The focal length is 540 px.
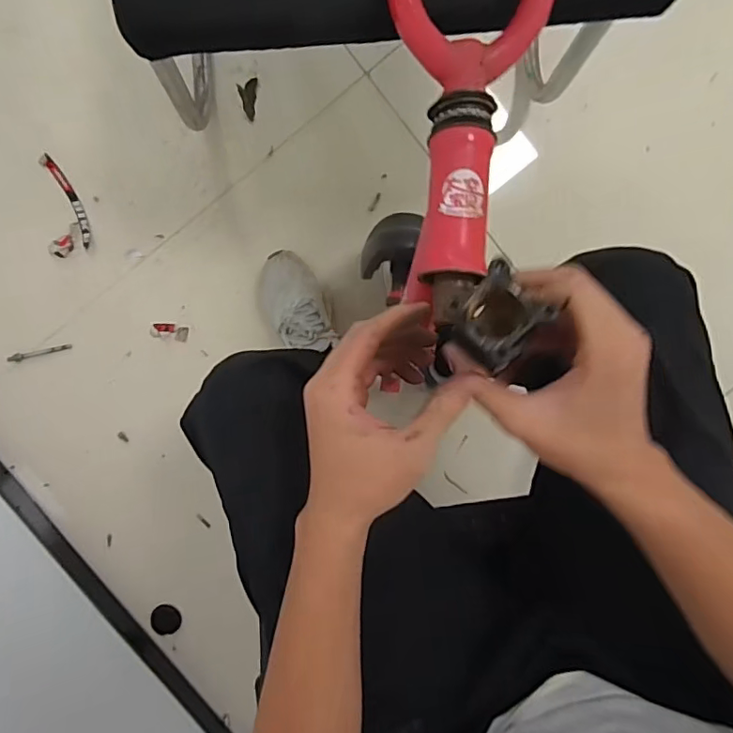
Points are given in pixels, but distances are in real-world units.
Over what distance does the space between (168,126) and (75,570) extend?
30.41 inches

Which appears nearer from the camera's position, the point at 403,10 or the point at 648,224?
the point at 403,10

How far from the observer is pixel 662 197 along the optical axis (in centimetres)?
93.3

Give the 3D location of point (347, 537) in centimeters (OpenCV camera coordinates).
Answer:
(-1.3, 10.2, 32.6)

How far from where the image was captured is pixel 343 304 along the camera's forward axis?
2.983 feet

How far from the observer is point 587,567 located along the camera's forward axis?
49.2 cm

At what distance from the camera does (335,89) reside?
878 mm

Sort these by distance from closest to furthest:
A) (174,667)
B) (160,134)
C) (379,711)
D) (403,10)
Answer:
(403,10)
(379,711)
(160,134)
(174,667)

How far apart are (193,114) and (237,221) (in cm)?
19.5

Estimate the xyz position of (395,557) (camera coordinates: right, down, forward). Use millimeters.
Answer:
(23, 168, 488)

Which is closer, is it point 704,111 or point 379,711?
point 379,711

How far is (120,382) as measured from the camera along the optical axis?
895 millimetres

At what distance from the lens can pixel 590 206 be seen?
0.888 meters

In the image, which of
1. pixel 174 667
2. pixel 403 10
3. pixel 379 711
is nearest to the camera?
pixel 403 10

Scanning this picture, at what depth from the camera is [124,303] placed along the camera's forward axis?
0.882 metres

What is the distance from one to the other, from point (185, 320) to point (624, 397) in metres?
0.758

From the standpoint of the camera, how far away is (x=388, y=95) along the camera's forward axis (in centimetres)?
88.6

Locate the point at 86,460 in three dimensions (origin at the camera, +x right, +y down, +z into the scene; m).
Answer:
(-0.501, 0.165, 0.918)

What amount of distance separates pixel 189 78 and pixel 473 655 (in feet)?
2.848

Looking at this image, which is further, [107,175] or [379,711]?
[107,175]

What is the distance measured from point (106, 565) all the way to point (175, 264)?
55.4 cm

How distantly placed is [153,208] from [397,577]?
0.718 m

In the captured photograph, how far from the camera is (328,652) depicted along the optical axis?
13.16 inches
